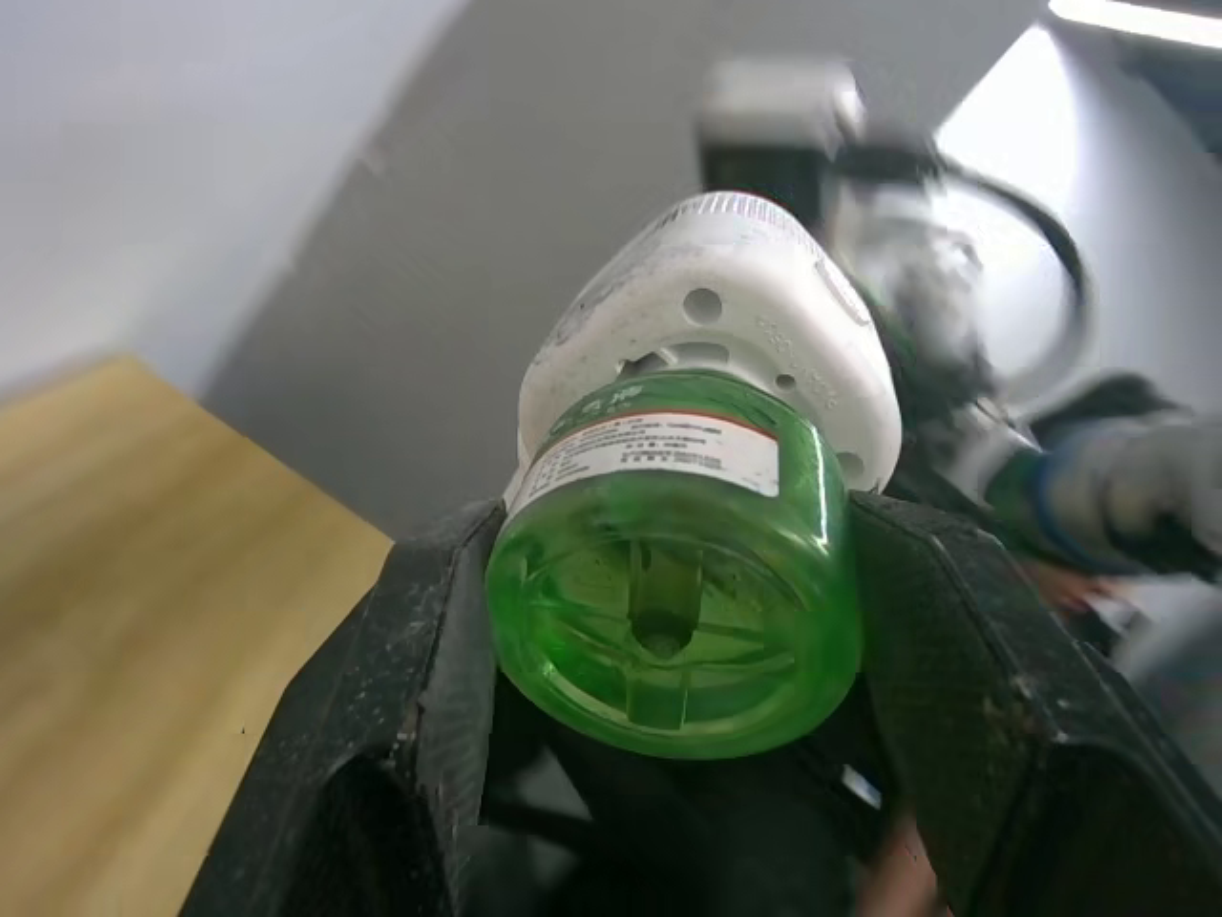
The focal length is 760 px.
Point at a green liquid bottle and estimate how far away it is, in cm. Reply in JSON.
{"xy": [673, 597], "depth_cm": 8.8}
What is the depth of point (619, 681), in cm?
9.8
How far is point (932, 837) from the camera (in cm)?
7.2
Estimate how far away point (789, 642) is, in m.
0.086
